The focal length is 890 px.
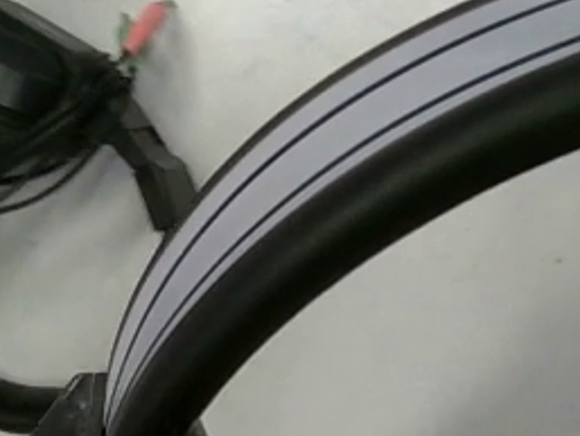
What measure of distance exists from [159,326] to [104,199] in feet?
0.963

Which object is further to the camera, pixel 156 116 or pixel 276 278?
pixel 156 116

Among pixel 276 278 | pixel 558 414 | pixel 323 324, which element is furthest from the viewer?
pixel 323 324

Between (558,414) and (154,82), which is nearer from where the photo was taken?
(558,414)

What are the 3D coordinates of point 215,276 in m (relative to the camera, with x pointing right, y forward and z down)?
(-0.008, 0.090, 0.006)

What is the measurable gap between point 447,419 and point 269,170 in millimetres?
266

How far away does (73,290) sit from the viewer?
1.268 ft

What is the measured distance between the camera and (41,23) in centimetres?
34.5

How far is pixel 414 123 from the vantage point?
8.6cm

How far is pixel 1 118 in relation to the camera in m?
0.320

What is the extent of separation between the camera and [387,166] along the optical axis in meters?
0.082

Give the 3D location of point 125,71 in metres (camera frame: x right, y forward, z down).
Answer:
(-0.064, 0.344, -0.056)

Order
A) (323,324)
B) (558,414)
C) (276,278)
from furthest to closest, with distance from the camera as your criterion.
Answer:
(323,324) → (558,414) → (276,278)

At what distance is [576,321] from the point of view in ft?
1.104

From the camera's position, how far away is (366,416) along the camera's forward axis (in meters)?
0.354

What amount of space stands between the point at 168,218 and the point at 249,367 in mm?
78

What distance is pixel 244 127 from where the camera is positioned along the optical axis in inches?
14.54

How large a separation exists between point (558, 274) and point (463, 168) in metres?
0.273

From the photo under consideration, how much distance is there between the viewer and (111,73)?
13.16 inches

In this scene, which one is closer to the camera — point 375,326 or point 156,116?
point 375,326

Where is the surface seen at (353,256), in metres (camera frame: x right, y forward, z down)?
(0.005, 0.081, 0.004)

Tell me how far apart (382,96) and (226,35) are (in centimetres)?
28.5

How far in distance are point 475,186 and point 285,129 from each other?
33 millimetres
